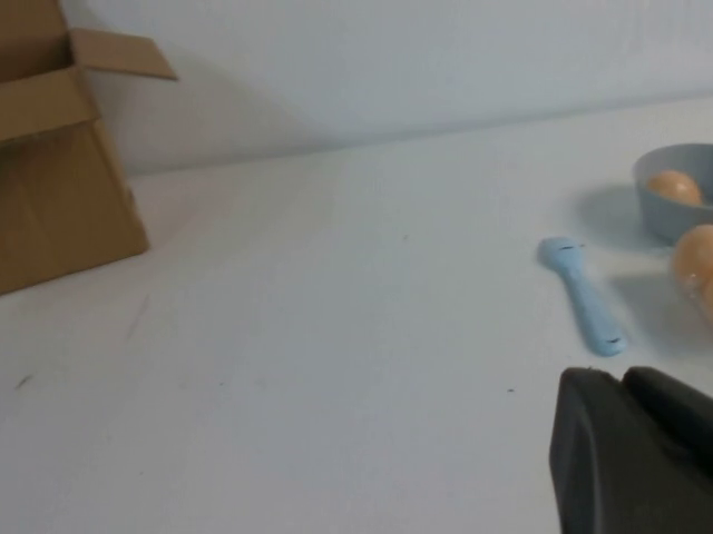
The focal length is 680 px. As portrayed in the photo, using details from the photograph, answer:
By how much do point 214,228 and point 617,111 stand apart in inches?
20.09

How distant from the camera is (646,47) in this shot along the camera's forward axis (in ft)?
2.666

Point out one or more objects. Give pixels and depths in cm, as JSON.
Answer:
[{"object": "cardboard box", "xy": [57, 168], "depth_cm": 56.5}]

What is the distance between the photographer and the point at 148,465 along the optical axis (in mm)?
433

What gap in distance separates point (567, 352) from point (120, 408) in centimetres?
31.7

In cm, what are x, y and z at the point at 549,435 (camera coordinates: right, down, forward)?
(11.8, 10.0, 42.1)

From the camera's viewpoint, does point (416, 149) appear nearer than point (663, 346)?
No

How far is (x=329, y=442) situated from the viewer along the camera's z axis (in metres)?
0.433

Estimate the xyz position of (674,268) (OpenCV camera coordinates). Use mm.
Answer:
(231, -4, 500)

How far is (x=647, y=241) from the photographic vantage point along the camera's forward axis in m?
0.588

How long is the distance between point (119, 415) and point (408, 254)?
27.8 cm

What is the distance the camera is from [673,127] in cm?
78.0

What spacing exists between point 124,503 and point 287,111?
519mm

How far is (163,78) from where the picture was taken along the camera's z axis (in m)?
0.652

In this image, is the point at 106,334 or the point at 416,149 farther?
the point at 416,149

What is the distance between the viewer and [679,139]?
0.753 meters

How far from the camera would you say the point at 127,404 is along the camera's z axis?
0.483 meters

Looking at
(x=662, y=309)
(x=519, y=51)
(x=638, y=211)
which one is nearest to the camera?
(x=662, y=309)
